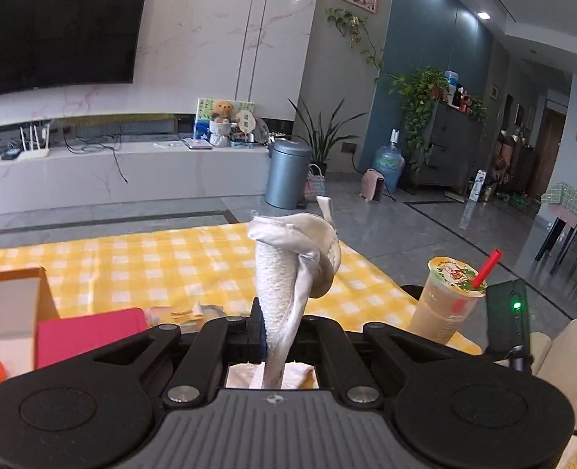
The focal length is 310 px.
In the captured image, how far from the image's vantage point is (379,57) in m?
2.063

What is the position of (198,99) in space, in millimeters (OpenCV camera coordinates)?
(-523, -797, 1632)

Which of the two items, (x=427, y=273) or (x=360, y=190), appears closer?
(x=427, y=273)

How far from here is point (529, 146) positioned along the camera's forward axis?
11.616ft

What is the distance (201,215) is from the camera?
1535 mm

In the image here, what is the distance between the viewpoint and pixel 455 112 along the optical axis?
7.844 ft

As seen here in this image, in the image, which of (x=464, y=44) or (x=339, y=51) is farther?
(x=464, y=44)

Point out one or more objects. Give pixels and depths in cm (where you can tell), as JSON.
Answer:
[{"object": "pink box", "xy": [89, 338], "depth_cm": 21.3}, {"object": "cream cloth pouch", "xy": [294, 262]}, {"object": "yellow checked cloth", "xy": [150, 266], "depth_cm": 48.9}, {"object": "milk tea cup", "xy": [447, 299], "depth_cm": 31.0}]

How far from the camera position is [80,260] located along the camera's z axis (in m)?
0.451

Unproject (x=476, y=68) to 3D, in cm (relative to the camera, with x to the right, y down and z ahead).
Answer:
(217.6, -187.4, 261.6)

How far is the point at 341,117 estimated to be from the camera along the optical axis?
2198mm

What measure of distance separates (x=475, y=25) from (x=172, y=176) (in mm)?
3497

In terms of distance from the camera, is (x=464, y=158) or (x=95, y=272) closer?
(x=95, y=272)

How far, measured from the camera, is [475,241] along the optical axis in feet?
6.501

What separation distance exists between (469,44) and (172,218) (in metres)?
3.382

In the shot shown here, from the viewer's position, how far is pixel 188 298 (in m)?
0.444

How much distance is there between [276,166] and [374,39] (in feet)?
4.492

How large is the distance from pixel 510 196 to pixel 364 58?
10.890 feet
